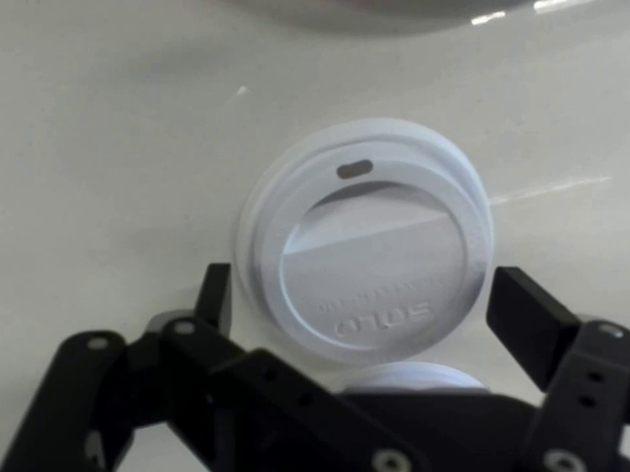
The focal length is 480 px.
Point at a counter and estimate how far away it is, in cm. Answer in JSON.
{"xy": [10, 216], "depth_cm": 17.3}
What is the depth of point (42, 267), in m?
0.18
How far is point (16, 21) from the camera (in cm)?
15.1
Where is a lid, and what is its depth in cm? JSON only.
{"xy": [371, 249], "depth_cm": 16.4}
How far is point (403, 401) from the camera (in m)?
0.09
